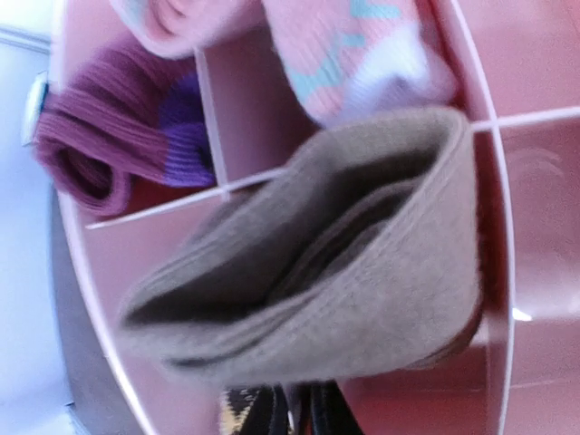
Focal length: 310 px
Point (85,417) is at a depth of 37.6 centimeters.
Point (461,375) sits 11.7 centimeters from the camera.
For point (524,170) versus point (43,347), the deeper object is point (43,347).
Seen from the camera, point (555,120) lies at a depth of 9.6 centimeters.
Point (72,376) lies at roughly 38.5 centimeters from the camera.
